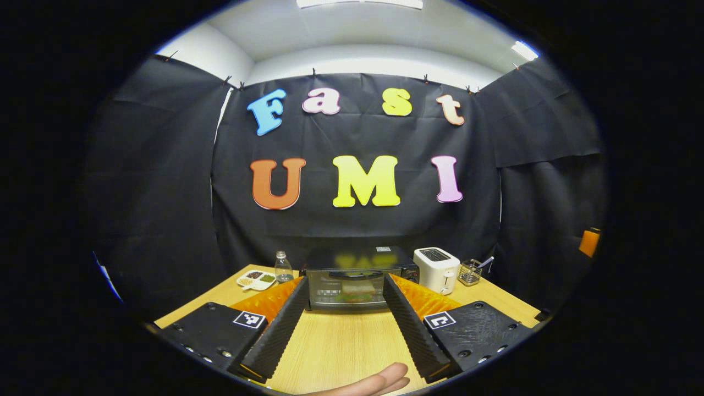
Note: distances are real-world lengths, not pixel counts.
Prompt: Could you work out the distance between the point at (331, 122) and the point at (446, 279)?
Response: 98.4 cm

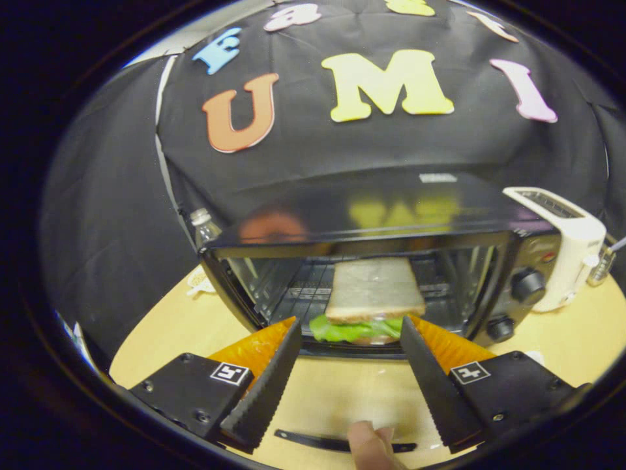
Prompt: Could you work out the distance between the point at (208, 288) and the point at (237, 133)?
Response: 49.4 cm

